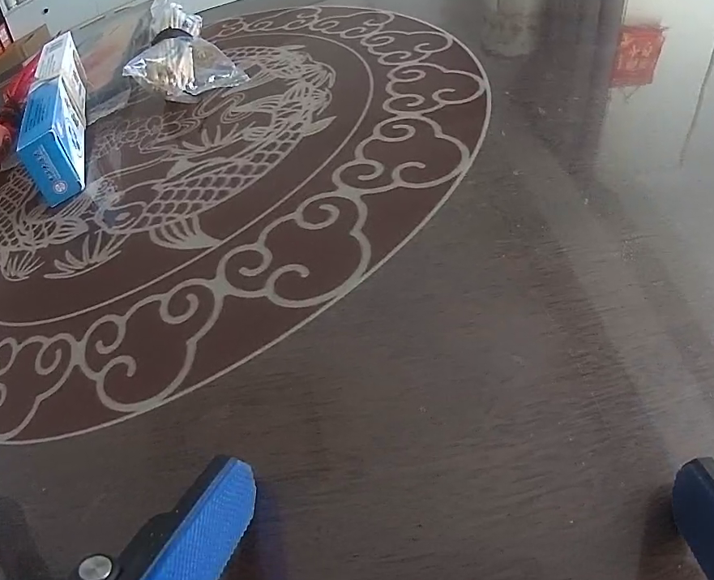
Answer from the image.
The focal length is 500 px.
Find the distance between pixel (x=634, y=269) and the camera. Roughly is fine.
Answer:
14 centimetres
Which has the larger depth value, pixel (x=411, y=409) or pixel (x=277, y=295)?
Answer:
Pixel (x=277, y=295)
Give the 3D distance separating pixel (x=411, y=409) and pixel (x=463, y=461). Roughly is fine.
Answer:
2 centimetres
distance camera pixel (x=127, y=193)
Roughly is fine.
Answer:
21 centimetres
I want to know how far pixel (x=463, y=461) is from the camera. Roughly is fine.
Answer:
11 centimetres
So how far is pixel (x=277, y=295) from pixel (x=127, y=193)? Roughly is fine.
Answer:
11 centimetres
